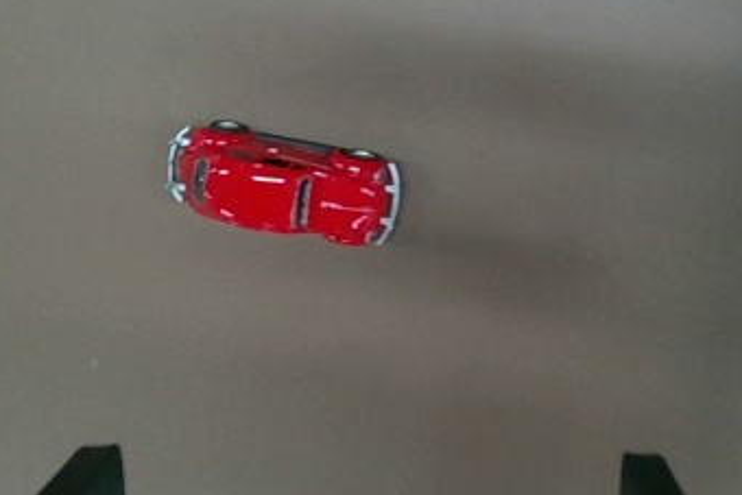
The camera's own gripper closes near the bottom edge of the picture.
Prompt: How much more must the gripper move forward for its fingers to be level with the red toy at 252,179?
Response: 9.3 in.

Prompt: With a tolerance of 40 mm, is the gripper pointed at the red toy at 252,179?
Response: No.

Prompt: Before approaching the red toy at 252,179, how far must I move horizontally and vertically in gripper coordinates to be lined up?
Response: Left: 2.9 in, then up: 1.1 in.

